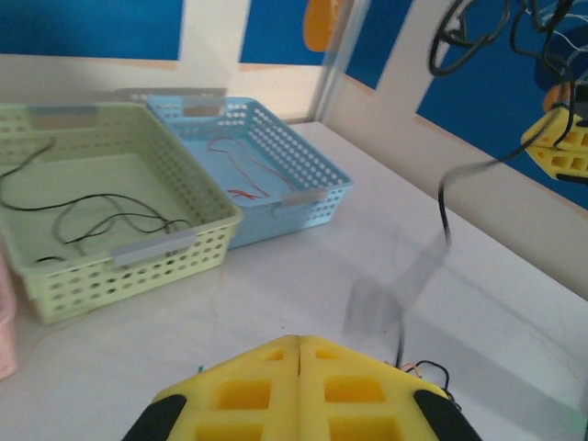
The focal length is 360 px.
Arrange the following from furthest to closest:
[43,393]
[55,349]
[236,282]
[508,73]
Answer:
[508,73]
[236,282]
[55,349]
[43,393]

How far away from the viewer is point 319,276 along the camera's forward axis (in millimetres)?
479

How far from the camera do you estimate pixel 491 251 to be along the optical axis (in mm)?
657

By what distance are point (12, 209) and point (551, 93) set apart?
0.804 meters

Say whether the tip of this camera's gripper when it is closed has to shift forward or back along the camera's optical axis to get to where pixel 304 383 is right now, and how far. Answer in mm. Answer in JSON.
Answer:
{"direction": "back", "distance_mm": 26}

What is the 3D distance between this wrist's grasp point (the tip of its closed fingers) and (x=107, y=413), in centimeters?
27.2

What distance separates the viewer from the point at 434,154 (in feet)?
2.505

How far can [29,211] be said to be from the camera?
1.366 feet

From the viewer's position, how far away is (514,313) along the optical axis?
532mm

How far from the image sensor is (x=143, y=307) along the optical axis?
1.210 ft

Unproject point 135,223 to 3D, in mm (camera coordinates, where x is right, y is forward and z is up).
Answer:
(-199, 450, -5)

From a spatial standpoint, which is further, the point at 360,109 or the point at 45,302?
the point at 360,109

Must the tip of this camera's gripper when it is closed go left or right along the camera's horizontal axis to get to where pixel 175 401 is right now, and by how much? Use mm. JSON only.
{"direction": "left", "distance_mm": 22}

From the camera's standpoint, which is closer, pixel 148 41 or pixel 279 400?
pixel 279 400

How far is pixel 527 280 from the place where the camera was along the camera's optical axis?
61.3cm

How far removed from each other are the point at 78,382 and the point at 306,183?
0.414 metres

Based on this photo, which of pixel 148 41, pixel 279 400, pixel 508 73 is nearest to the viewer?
pixel 279 400

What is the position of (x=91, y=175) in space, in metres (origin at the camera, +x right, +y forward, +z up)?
(-0.282, 0.498, 0.062)

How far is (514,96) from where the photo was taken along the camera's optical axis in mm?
636

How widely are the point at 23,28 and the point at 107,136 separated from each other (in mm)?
153

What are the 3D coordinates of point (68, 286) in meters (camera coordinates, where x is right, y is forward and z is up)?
(-0.191, 0.303, -0.056)

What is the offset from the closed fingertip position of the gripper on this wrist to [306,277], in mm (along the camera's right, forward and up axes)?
(14, 377, -39)

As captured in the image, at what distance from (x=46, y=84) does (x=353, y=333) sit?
524 millimetres

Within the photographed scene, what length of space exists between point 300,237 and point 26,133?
0.386m

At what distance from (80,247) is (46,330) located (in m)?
0.103

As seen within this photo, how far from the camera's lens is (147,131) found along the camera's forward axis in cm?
53.5
